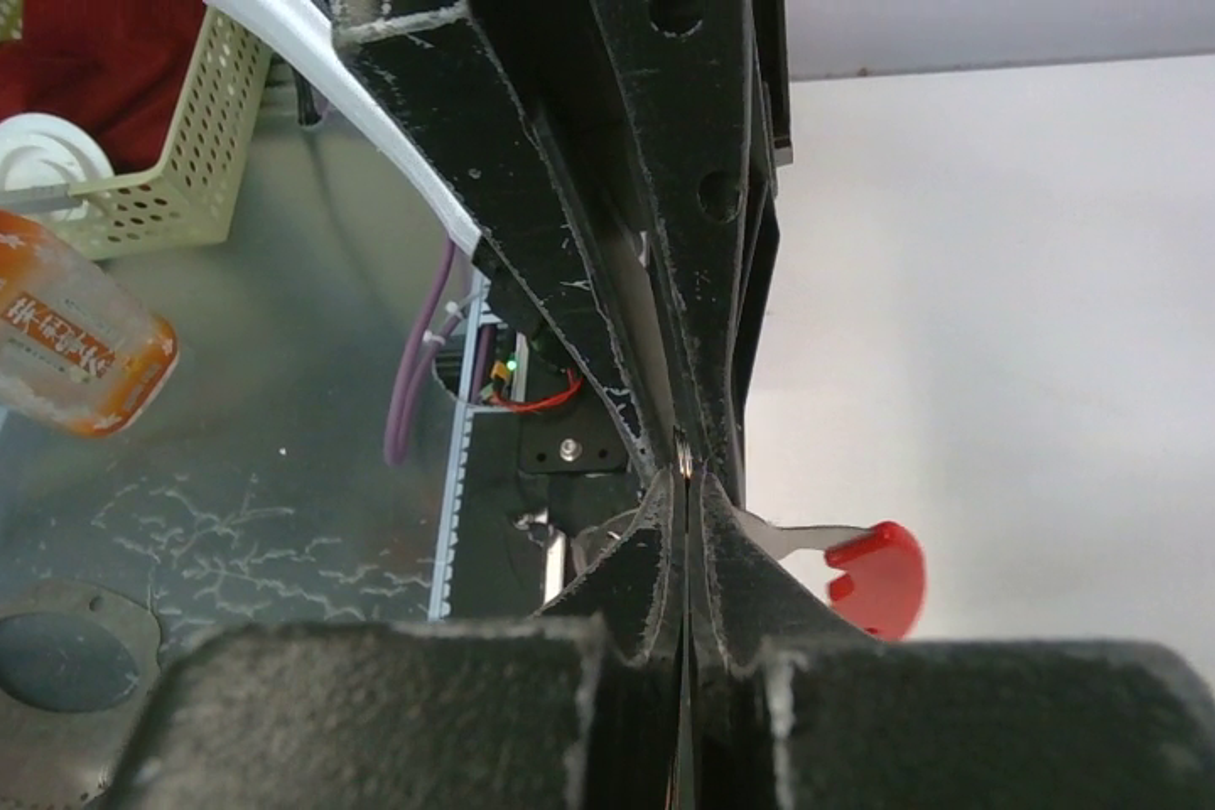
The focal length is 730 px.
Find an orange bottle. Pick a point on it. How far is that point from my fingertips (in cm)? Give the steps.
Where the fingertips would meet: at (687, 488), depth ≈ 14.9 cm
Orange bottle: at (75, 350), depth ≈ 44.6 cm
Ahead = object depth - fingertip depth = 44.6 - 14.9 = 29.7 cm
Right of the fingertips ≈ -38.3 cm
Down from the fingertips ≈ -5.1 cm
Total distance = √(ahead² + right² + down²) = √(29.7² + (-38.3)² + (-5.1)²) = 48.7 cm
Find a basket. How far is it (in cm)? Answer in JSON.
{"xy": [154, 210], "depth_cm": 53.3}
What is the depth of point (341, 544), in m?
0.455
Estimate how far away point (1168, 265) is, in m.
0.510
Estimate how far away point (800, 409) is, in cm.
48.1
